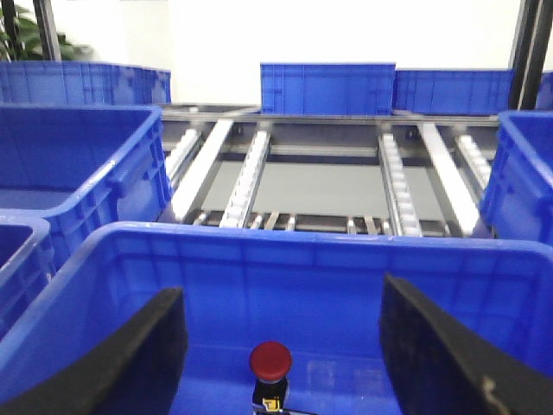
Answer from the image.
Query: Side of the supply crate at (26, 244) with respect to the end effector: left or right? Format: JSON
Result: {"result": "left"}
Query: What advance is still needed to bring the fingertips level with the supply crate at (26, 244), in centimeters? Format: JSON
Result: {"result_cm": 25.9}
